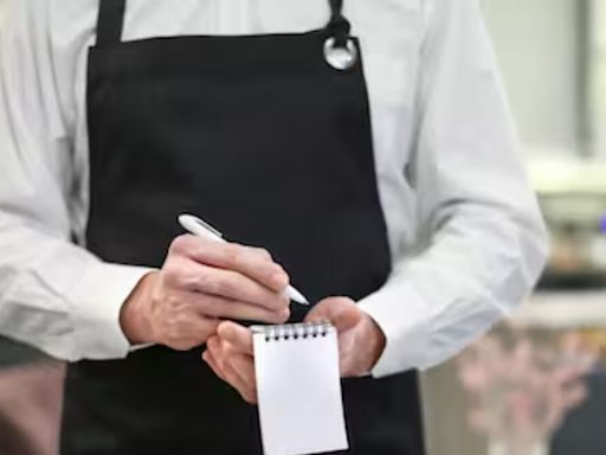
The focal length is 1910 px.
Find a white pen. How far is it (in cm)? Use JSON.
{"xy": [218, 237], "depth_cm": 163.8}
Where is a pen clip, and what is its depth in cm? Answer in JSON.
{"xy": [199, 223], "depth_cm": 164.5}
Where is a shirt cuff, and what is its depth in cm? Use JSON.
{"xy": [103, 309], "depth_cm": 172.1}
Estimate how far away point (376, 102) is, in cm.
181.6
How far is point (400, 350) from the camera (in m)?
1.742
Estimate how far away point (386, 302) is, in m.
1.746
